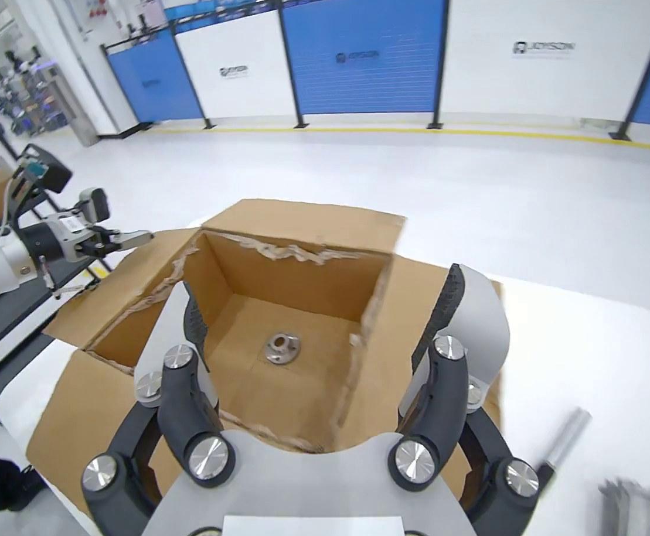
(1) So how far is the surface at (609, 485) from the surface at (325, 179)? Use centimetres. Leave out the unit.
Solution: 217.7
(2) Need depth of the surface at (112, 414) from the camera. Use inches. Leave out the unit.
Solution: 10.0
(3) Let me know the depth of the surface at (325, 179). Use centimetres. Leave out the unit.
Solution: 220.0
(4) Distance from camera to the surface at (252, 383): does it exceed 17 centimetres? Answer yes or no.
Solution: yes
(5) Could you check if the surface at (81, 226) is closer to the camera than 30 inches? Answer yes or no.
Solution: yes
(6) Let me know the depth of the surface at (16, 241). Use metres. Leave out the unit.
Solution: 0.342
